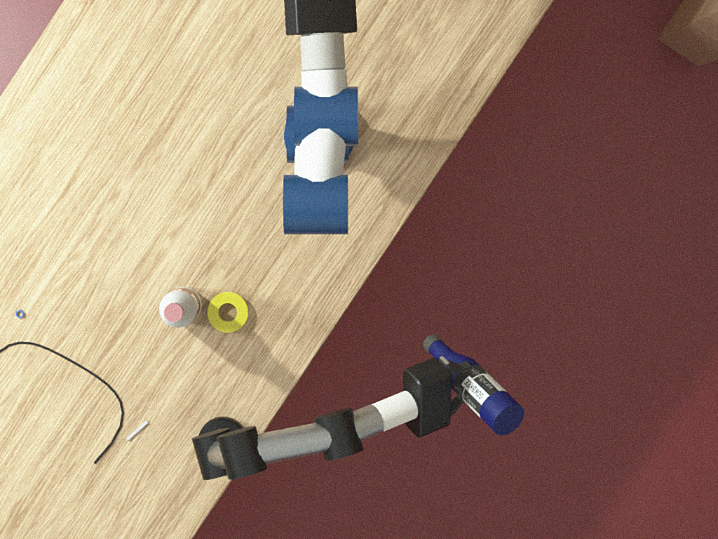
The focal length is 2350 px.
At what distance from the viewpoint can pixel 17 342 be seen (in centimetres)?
395.7

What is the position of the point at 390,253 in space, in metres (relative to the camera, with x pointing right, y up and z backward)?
(0.061, 0.031, -4.599)

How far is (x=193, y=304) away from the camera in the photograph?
12.501ft

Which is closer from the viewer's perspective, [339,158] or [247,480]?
[339,158]

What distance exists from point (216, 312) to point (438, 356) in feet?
1.258

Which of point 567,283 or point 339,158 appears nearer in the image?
point 339,158

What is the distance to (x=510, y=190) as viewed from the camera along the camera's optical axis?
459.4 cm

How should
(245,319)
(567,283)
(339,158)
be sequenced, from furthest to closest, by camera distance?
1. (567,283)
2. (245,319)
3. (339,158)

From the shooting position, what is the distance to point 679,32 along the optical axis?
4.310 meters

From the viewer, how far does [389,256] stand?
4.600 m

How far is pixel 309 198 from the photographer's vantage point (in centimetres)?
355.1

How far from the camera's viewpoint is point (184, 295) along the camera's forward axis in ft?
12.490

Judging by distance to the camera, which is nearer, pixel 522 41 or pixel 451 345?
pixel 522 41

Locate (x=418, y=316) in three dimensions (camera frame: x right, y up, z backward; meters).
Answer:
(0.118, -0.093, -4.604)

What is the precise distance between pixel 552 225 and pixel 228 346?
900 mm

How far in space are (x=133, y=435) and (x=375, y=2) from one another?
0.834 meters

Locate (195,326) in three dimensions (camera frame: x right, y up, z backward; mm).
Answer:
(-276, -96, -3959)

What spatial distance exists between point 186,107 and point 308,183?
0.459 m

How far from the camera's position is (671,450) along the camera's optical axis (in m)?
4.615

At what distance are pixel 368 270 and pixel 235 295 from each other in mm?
227

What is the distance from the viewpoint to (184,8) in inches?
155.02

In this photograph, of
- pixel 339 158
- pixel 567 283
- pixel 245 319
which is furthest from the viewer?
pixel 567 283

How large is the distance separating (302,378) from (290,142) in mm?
991
